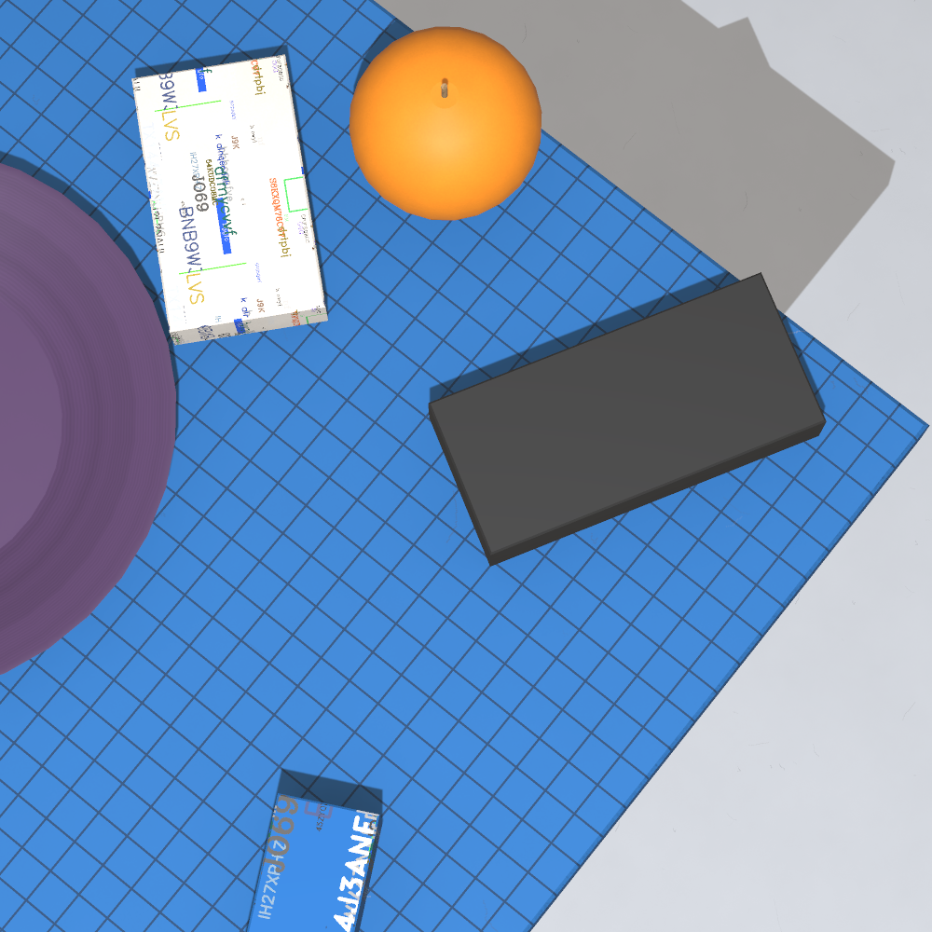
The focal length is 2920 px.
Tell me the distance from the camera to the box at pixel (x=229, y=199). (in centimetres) 117.5 cm.
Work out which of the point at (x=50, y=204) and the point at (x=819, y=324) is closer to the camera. The point at (x=50, y=204).
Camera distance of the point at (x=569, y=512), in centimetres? 114.3 cm.
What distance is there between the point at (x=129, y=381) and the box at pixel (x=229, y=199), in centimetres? 8.4 cm.
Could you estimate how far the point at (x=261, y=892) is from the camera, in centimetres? 110.5 cm.
